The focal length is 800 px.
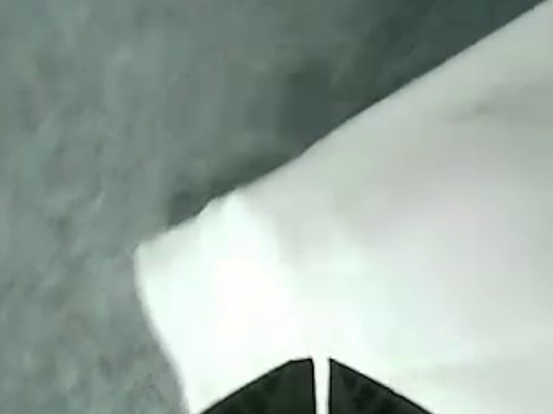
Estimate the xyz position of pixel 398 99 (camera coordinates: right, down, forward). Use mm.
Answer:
(30, -26, 196)

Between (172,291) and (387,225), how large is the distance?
0.198 ft

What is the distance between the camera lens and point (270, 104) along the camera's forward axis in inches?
8.02

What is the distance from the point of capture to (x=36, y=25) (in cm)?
21.1

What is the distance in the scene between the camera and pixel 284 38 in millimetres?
201

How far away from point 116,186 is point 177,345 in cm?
4.4

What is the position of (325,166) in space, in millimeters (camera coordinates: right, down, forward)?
(12, -10, 198)

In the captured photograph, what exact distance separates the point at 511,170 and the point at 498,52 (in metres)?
0.029

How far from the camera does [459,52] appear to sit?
0.194m

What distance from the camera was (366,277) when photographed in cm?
19.1

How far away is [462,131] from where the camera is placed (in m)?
0.191

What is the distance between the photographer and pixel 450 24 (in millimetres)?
194

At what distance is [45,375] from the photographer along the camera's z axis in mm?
222

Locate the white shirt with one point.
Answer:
(539, 281)

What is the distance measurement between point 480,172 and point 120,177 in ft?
0.301
